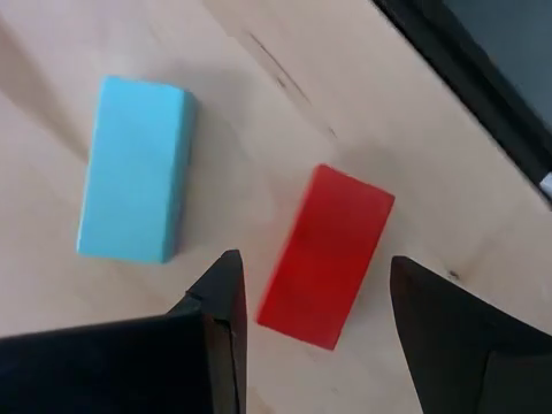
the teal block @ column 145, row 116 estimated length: 6.0 cm
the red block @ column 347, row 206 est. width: 2.8 cm
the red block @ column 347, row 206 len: 5.8 cm
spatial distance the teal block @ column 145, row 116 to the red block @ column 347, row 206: 7.6 cm
